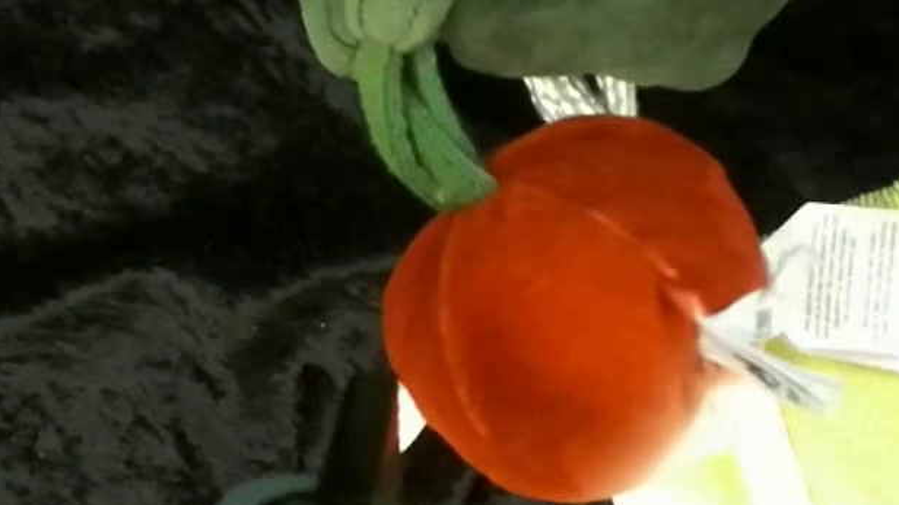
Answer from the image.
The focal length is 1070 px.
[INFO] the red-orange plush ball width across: 7.5 centimetres
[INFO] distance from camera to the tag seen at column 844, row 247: 24.0 centimetres
